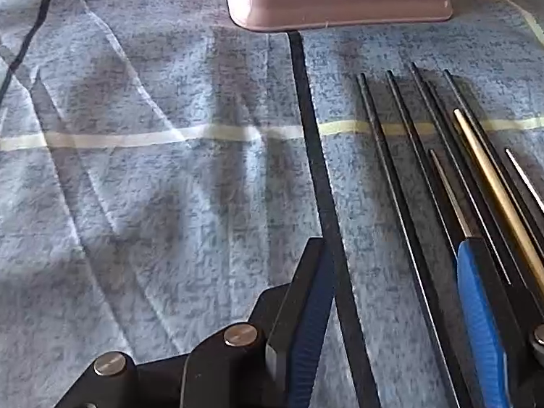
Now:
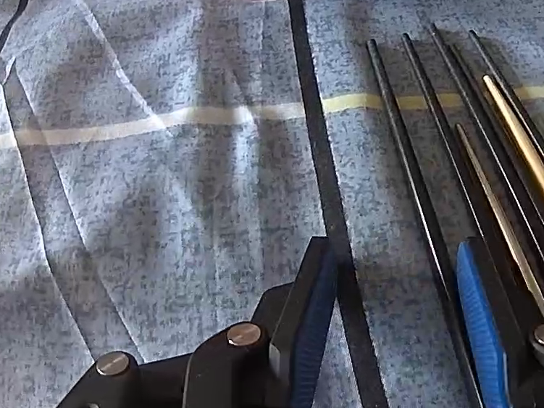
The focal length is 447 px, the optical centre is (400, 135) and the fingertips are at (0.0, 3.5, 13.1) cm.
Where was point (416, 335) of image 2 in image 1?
[395, 315]
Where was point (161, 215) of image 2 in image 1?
[183, 213]
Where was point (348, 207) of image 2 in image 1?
[340, 211]
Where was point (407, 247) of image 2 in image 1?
[388, 245]
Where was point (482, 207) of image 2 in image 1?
[450, 217]
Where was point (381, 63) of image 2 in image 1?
[369, 94]
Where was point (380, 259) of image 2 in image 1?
[367, 253]
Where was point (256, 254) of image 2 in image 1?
[264, 245]
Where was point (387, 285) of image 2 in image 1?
[372, 274]
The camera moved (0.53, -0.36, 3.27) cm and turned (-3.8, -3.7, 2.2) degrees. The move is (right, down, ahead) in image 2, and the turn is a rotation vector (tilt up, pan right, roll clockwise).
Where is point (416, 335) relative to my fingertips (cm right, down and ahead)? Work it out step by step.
Match in image 1: (395, 315)
Lens distortion: large, but it has little effect on this depth
Without the rotation = (395, 315) rotated by (3.8, 3.7, -2.2) degrees = (430, 281)
Disparity in y = 281 - 335 = -54 px
Pixels from centre = 281 - 135 = 146 px
Depth = (focal length * move down - pixels from centre * move ahead) / disparity = (447 * (-0.36) - 146 * 3.27) / (-54) = (-160.92 - 477.42) / (-54) = -638.34 / (-54) = 11.8 cm
Right of the camera: about 0.5 cm
Down from the camera: about 5.7 cm
From the fingertips = (right, down, depth) - fingertips = (0.5, 5.7, 11.8) - (0.0, 3.5, 13.1) = (0.5, 2.2, -1.3) cm
Between the fingers? maybe
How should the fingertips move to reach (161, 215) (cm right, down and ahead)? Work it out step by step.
Match in image 1: (183, 213)
Lens distortion: too large to triangulate
Depth: about 12.4 cm
Right of the camera: about -7.5 cm
Down from the camera: about 2.5 cm
From the fingertips = (right, down, depth) - fingertips = (-7.5, 2.5, 12.4) - (0.0, 3.5, 13.1) = (-7.5, -1.0, -0.7) cm
Between the fingers? no
